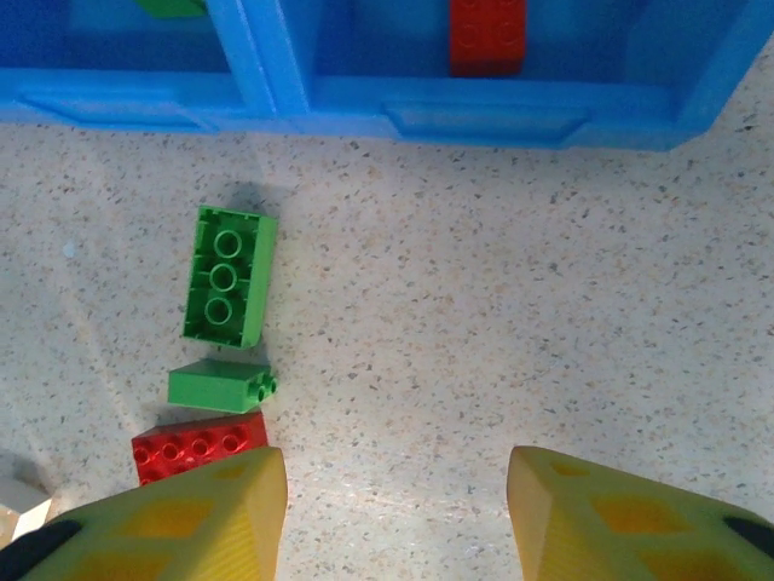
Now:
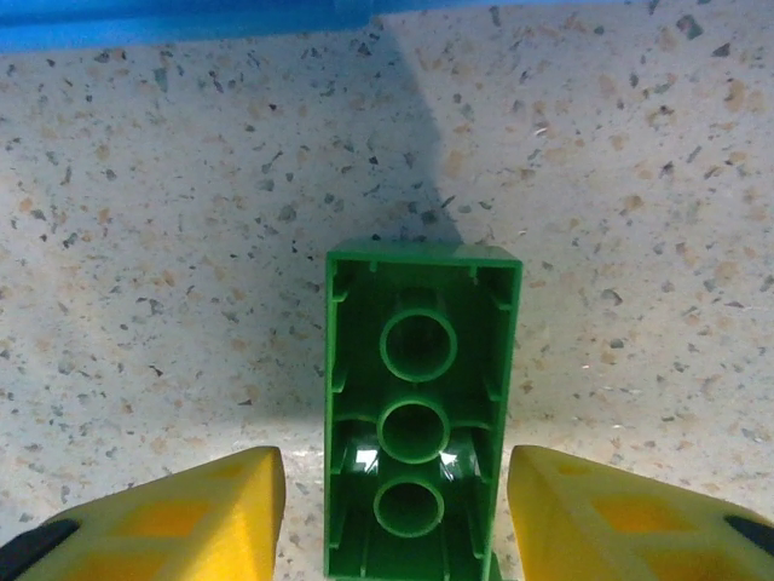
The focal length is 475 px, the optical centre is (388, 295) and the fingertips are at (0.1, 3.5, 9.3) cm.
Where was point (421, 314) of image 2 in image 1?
[230, 232]
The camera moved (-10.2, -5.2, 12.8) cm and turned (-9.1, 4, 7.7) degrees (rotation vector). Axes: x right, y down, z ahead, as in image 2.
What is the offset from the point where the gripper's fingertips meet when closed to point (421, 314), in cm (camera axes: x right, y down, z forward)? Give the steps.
Same point in image 1: (230, 232)
Lens distortion: small
Corrected for the turn = (230, 232) rotated by (9.1, -4, -7.7) degrees = (174, 176)
Shift in x = 174 - 421 = -247 px
Pixels from centre = 174 - 388 = -214 px
Depth = (focal length * move right - pixels from centre * move ahead) / shift = (475 * (-10.2) - (-214) * 12.8) / (-247) = (-4845 - (-2739.2)) / (-247) = -2105.8 / (-247) = 8.5 cm
Right of the camera = (x - centre x) * depth / focal length = (421 - 388) * 8.5 / 475 = 0.6 cm
Down from the camera = (y - centre y) * depth / focal length = (314 - 295) * 8.5 / 475 = 0.3 cm
From the fingertips = (right, down, depth) - fingertips = (0.6, 0.3, 8.5) - (0.1, 3.5, 9.3) = (0.5, -3.2, -0.8) cm
Is that point where the fingertips would close? no
